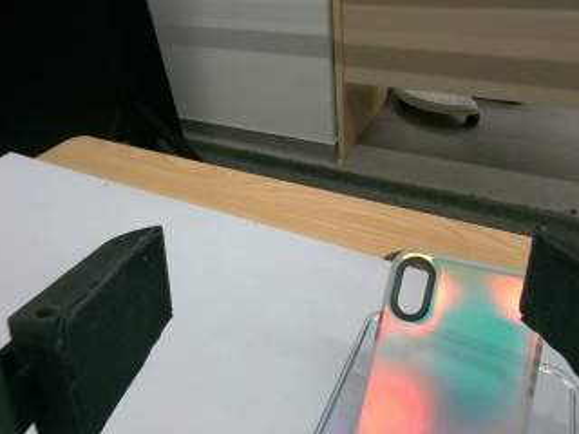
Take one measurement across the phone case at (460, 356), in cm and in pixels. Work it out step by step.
True size ≈ 7.1 cm
Endpoints: (377, 340), (536, 372)
Size in pixels = sqrt((536 - 377)^2 + (372 - 340)^2) = 162 px
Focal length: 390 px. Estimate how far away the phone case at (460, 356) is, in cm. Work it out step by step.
Distance from the camera = focal length * true size / size in pixels = 390 * 7.1 / 162 = 17.1 cm
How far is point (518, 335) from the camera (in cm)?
17.6
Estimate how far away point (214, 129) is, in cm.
176.3
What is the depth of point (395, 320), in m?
0.193
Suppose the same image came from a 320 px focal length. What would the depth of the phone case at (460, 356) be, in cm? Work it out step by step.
Distance from the camera = focal length * true size / size in pixels = 320 * 7.1 / 162 = 14.0 cm
